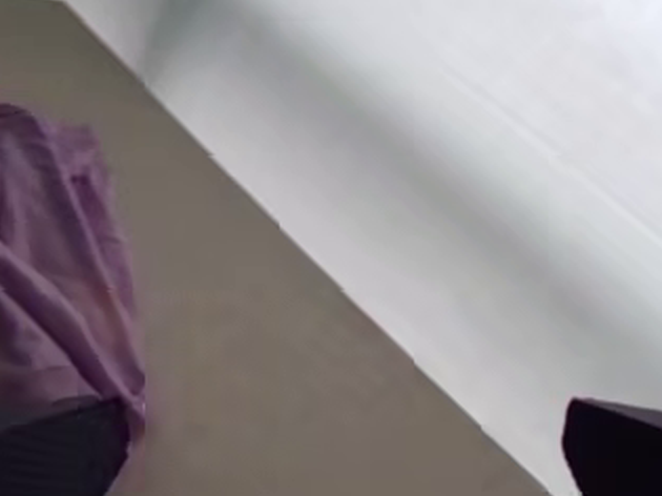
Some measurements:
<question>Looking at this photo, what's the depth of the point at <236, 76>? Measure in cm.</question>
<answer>78.9</answer>
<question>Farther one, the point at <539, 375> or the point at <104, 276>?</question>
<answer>point at <539, 375></answer>
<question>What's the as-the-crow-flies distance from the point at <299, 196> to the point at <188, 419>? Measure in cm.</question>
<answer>38.1</answer>
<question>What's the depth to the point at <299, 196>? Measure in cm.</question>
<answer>75.6</answer>
